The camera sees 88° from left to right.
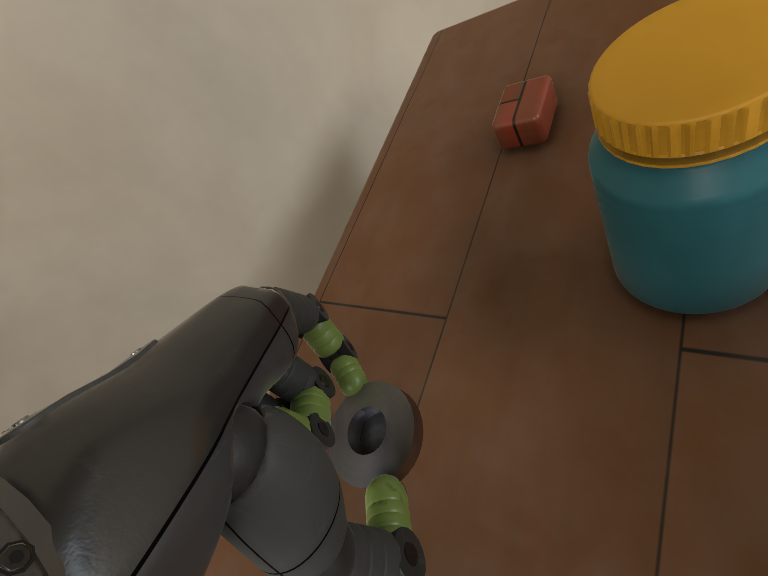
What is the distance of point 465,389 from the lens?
26.1cm

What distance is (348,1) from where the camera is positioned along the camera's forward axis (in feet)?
2.237

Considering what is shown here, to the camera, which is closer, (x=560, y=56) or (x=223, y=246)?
(x=560, y=56)

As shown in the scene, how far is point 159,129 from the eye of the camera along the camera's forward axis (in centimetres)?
46.6

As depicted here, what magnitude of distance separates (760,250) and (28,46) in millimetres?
572

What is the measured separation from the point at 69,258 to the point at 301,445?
44.0 cm

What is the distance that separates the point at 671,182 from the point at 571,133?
19.6 centimetres

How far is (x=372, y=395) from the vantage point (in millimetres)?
178

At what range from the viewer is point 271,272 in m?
0.598

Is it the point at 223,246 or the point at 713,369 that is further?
the point at 223,246

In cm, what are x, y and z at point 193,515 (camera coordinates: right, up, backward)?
(-3.3, -3.9, -6.9)

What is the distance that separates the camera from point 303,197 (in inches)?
25.01

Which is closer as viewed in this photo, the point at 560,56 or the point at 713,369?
the point at 713,369

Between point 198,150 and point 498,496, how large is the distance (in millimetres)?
501

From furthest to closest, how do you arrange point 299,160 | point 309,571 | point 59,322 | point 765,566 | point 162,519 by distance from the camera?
1. point 299,160
2. point 59,322
3. point 765,566
4. point 309,571
5. point 162,519

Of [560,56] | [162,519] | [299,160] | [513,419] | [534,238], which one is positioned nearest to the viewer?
[162,519]

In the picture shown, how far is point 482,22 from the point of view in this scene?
471 mm

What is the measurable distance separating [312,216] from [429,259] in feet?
1.201

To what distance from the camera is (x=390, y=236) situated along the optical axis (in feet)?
1.229

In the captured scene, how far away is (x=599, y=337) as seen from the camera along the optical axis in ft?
0.762

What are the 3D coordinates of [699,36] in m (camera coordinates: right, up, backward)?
(0.108, 0.086, -0.136)

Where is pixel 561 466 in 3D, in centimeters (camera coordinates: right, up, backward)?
(9.4, -9.5, -21.1)

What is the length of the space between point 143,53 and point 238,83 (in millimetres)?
117
